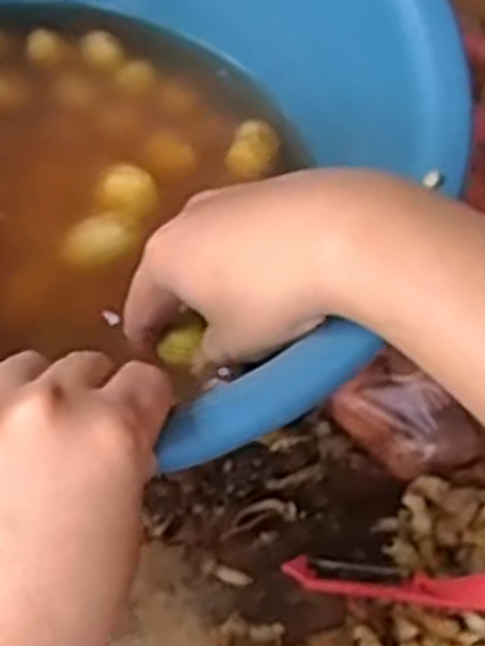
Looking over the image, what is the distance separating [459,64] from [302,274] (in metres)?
0.160

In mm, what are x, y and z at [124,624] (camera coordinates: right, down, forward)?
(-56, 143, 473)

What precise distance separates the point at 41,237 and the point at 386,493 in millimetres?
232

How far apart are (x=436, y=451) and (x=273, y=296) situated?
0.595ft

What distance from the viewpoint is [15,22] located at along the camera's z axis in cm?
62.9

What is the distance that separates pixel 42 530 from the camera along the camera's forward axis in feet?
1.075

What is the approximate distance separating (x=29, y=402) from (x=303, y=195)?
0.136m

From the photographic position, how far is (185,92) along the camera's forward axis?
2.019 ft

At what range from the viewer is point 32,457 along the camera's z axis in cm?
32.9

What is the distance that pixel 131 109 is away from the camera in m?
0.604

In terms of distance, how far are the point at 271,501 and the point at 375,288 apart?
192mm

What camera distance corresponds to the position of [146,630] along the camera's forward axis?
47.1 cm

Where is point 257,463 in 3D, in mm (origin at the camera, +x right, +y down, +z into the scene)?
(7, 76, 551)

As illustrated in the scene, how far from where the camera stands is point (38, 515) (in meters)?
0.328

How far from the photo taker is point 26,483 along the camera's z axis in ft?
1.076

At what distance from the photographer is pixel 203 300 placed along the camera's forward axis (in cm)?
42.6

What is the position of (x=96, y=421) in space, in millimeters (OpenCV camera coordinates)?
(-49, 33, 337)

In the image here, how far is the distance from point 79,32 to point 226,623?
36.9cm
